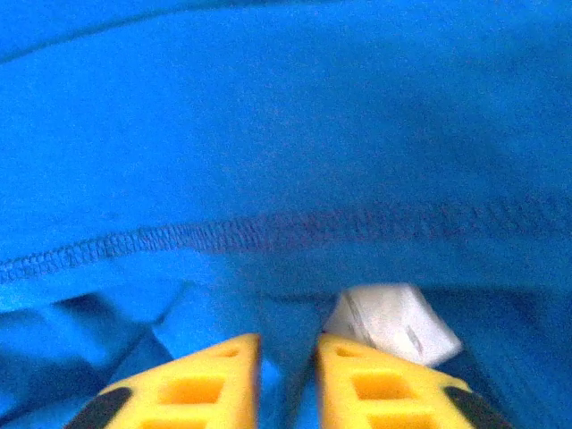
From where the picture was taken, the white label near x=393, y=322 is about 0.085 metres away.
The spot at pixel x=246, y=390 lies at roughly 0.065 metres from the camera.
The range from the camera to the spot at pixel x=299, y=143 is 0.086 metres.
